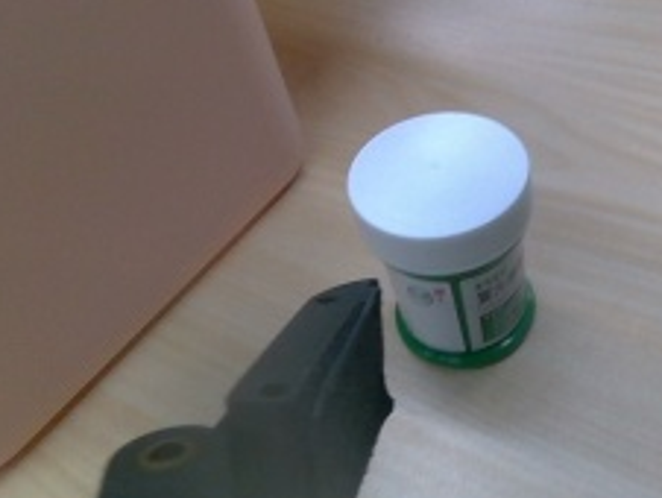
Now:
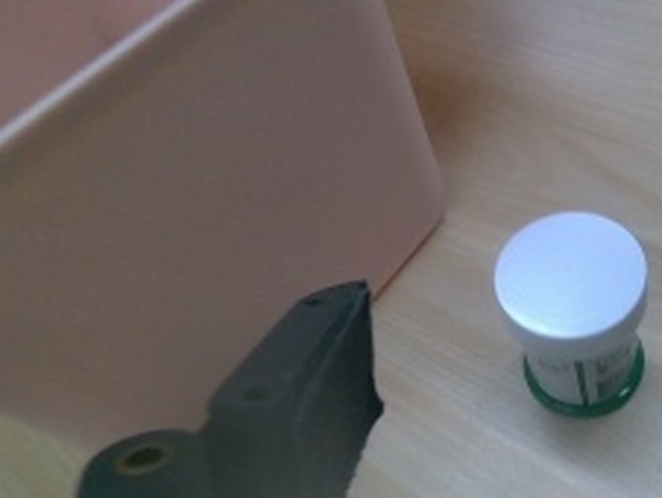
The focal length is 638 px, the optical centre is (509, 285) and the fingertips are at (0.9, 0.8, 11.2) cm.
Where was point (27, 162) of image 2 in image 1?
out of view
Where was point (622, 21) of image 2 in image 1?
out of view
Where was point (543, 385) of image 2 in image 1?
[418, 333]
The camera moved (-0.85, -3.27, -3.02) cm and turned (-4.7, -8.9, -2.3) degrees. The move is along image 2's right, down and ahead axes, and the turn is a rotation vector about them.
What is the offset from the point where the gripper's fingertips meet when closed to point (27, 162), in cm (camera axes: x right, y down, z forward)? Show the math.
Match in image 1: out of view, so can't triangulate
Depth ~ 11.9 cm
Right of the camera = (x - centre x) * depth / focal length = (27 - 509) * 11.9 / 638 = -9.0 cm
Down from the camera = (y - centre y) * depth / focal length = (162 - 285) * 11.9 / 638 = -2.3 cm
Offset = (right, down, depth) - fingertips = (-9.0, -2.3, 11.9) - (0.9, 0.8, 11.2) = (-9.9, -3.1, 0.7) cm
Between the fingers? no
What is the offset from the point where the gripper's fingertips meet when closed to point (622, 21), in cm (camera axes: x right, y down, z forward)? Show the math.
Match in image 1: out of view, so can't triangulate
Depth ~ 30.3 cm
Right of the camera = (x - centre x) * depth / focal length = (622 - 509) * 30.3 / 638 = 5.4 cm
Down from the camera = (y - centre y) * depth / focal length = (21 - 285) * 30.3 / 638 = -12.5 cm
Offset = (right, down, depth) - fingertips = (5.4, -12.5, 30.3) - (0.9, 0.8, 11.2) = (4.5, -13.3, 19.1) cm
Between the fingers? no
